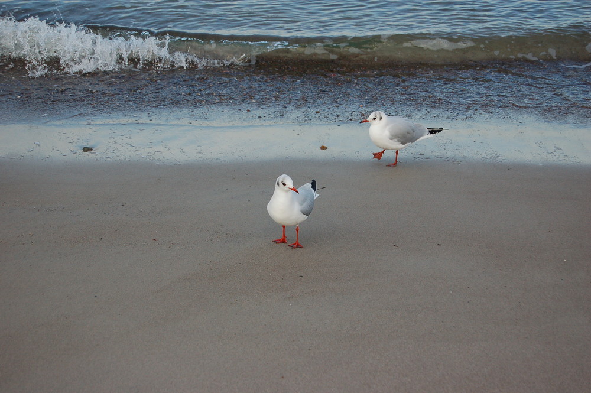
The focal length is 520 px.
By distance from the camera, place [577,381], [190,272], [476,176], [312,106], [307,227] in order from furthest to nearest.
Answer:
1. [312,106]
2. [476,176]
3. [307,227]
4. [190,272]
5. [577,381]

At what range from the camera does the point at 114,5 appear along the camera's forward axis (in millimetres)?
12023

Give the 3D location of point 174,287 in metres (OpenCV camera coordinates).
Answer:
(-0.73, 0.55, 3.16)

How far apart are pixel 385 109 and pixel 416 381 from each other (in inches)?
196

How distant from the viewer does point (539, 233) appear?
12.6ft

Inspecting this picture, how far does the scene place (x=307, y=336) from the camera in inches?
109

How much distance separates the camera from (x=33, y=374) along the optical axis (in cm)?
250

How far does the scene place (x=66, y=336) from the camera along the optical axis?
273 cm

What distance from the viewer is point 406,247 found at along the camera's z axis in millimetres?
3639

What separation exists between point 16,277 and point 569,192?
14.1 feet

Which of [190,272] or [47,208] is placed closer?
[190,272]

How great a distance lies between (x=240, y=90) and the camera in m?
7.66

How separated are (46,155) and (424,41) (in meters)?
7.25

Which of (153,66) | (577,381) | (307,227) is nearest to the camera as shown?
(577,381)

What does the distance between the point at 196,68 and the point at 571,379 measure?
780 cm

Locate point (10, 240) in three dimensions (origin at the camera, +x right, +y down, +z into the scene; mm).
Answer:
(-1977, 307, 3613)

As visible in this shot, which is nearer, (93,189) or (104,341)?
(104,341)

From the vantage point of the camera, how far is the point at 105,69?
28.5 ft

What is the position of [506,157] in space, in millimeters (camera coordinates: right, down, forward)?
(2116, -391, 5219)

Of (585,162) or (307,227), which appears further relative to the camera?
(585,162)

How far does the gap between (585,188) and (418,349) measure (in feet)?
9.20

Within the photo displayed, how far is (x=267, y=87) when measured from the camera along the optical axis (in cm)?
786

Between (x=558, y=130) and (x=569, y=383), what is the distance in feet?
13.6
